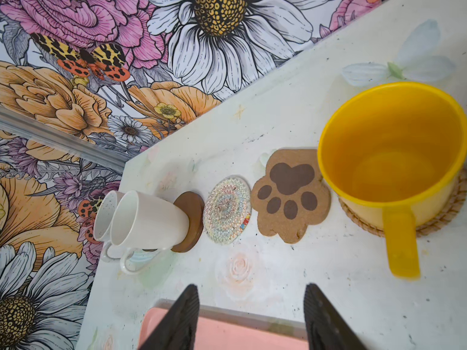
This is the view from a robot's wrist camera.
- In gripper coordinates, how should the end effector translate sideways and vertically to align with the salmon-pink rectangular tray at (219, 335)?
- It's 4.0 centimetres left and 21.1 centimetres down in the gripper's frame.
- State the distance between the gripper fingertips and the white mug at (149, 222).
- Looks like 25.3 centimetres.
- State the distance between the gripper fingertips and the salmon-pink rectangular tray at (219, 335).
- Looks like 23.5 centimetres.
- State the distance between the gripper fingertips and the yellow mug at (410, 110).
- Looks like 15.9 centimetres.
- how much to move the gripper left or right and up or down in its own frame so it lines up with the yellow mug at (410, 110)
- To line the gripper up with the yellow mug at (410, 110) in its own frame, it should move 11.6 centimetres right and 6.4 centimetres up.
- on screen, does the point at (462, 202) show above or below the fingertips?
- In the image, the point at (462, 202) is above the fingertips.
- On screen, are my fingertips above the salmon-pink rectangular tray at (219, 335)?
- Yes.
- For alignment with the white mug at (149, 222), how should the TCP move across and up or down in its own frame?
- The sideways and vertical offset from the gripper's axis to the white mug at (149, 222) is 14.6 centimetres left and 9.9 centimetres down.
